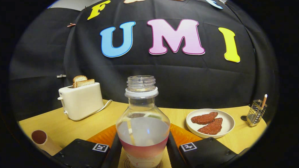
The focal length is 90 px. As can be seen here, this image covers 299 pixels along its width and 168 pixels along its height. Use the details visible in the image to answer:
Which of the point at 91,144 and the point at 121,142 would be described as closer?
the point at 91,144

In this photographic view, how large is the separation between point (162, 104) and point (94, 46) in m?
0.732

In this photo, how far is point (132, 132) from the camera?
0.082m

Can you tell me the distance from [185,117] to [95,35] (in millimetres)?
923

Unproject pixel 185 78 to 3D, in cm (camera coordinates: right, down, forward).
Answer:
(20.4, -3.4, 49.9)

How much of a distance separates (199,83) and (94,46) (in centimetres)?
82.8

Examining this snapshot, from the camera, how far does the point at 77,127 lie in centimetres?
24.6

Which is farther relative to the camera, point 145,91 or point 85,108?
point 85,108

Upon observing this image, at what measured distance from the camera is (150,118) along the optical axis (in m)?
0.089

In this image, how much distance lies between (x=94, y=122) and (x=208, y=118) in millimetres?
458

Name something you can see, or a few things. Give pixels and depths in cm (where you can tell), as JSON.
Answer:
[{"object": "tabletop", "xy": [74, 126], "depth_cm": 24.6}, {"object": "bottle", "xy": [142, 130], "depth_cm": 8.2}, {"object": "cup", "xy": [41, 139]}]

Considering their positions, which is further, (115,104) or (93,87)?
(115,104)

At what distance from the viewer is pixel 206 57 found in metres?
0.446

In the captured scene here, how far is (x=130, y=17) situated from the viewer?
0.507 m

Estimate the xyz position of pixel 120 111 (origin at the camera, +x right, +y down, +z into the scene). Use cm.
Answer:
(-14.1, 15.4, 42.2)

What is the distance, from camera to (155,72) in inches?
21.13

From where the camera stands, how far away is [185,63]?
486 millimetres

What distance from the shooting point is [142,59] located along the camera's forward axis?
0.542 metres
